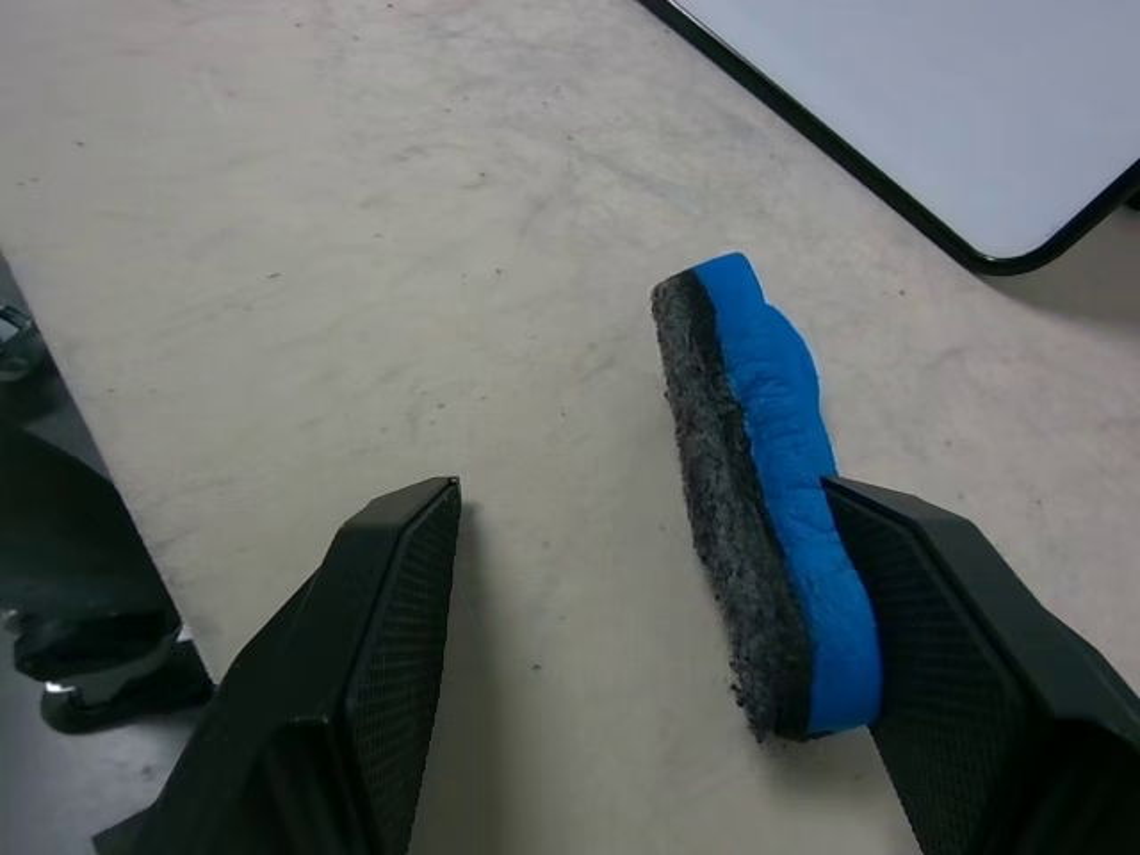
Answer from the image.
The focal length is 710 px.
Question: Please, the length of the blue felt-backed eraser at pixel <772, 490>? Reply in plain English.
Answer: In real life, the blue felt-backed eraser at pixel <772, 490> is about 71 mm long.

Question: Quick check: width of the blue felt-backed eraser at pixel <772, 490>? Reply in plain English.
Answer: The width across the blue felt-backed eraser at pixel <772, 490> works out to 19 mm.

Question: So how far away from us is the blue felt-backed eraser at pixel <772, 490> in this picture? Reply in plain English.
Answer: The distance between the lens and the blue felt-backed eraser at pixel <772, 490> is 93 mm.

